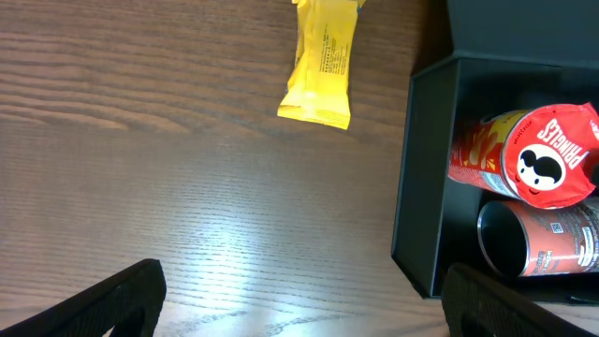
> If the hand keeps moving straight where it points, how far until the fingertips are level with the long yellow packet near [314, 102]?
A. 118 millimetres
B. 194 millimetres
B
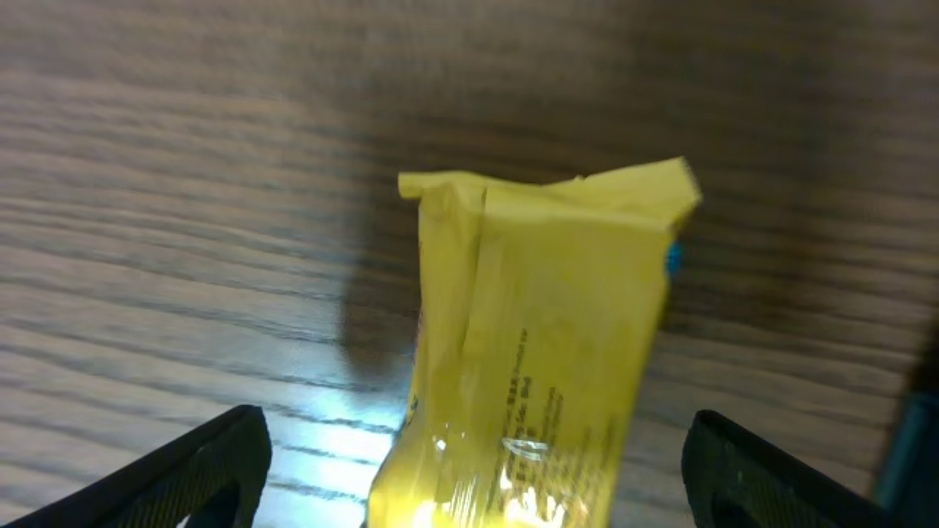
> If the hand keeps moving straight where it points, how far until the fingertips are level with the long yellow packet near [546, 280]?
9 millimetres
